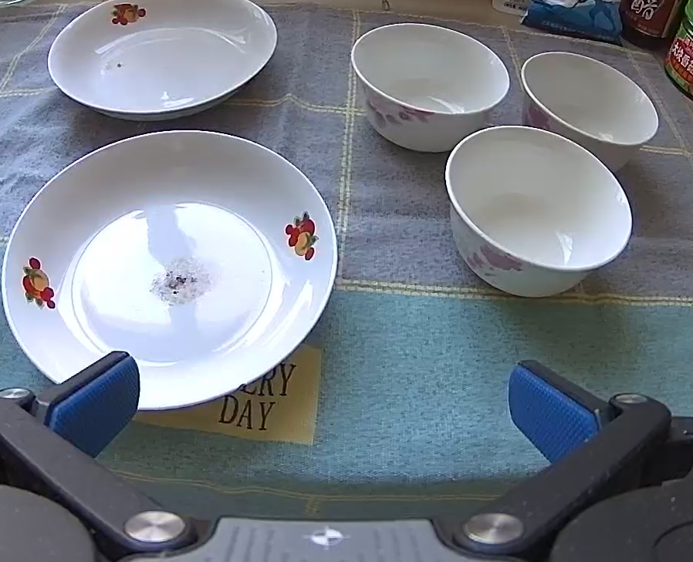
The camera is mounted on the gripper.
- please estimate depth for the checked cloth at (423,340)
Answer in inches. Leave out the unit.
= 12.2
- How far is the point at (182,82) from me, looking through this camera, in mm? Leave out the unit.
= 420
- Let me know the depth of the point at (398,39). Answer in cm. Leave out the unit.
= 40.2
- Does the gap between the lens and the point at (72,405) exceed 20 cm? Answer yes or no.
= no
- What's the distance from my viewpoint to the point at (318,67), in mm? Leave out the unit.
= 448
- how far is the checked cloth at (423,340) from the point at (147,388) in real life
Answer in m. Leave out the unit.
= 0.146
